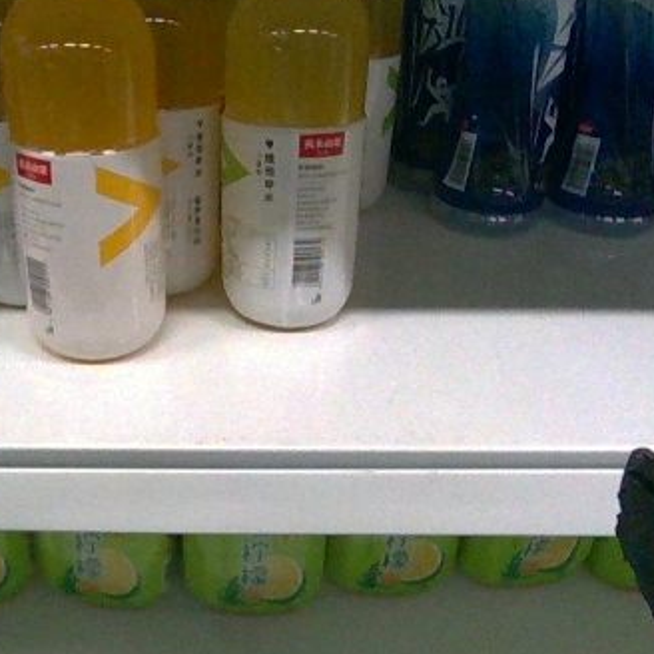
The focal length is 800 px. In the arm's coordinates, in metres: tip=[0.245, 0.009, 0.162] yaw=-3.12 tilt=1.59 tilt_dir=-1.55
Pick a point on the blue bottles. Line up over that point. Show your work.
Blue bottles: pixel (563, 50)
Where the gripper would land: below the image
Offset right in the image ≈ 0.189 m
Offset up in the image ≈ 0.392 m
Image right, in the arm's axes = (cos(yaw), sin(yaw)) = (cos(-3.12), sin(-3.12)) = (-1.000, -0.022)
Image up, in the arm's axes = (-sin(yaw), cos(yaw)) = (0.022, -1.000)
Move = offset right · image right + offset up · image up = 0.189 · (-1.000, -0.022) + 0.392 · (0.022, -1.000) = (-0.180, -0.396) m
Target = tip + move = (0.245, 0.009) + (-0.180, -0.396) = (0.065, -0.387) m
Distance to move = √((-0.180)² + (-0.396)²) = 0.435 m
Lined up before moving (within 0.02 m)? 0.435 ≥ 0.02, so no
